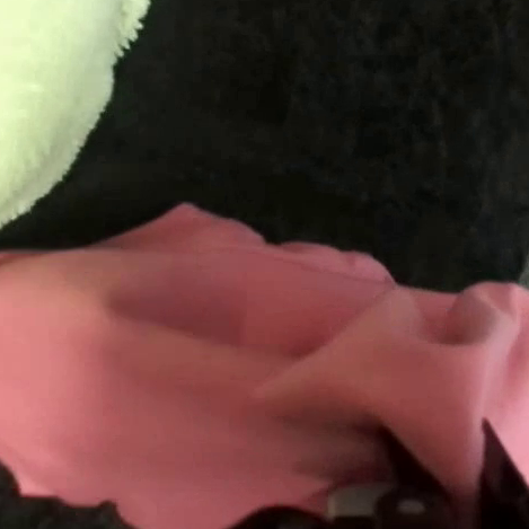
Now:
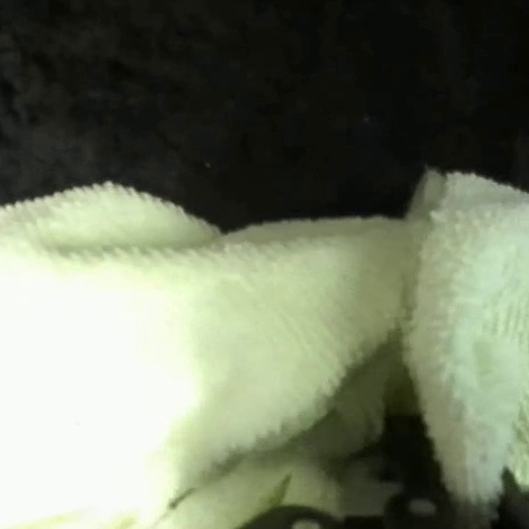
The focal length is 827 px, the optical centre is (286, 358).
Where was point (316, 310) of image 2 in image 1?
out of view
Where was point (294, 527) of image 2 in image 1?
on the gripper
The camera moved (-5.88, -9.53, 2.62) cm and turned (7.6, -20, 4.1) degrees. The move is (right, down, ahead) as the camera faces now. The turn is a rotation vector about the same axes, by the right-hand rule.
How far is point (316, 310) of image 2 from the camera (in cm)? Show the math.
Same point in image 1: out of view, so can't triangulate
Depth by eye ≈ 15.3 cm
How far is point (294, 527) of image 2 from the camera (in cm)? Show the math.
Same point in image 1: it moves with the camera, so can't triangulate
Depth by eye ≈ 12.0 cm
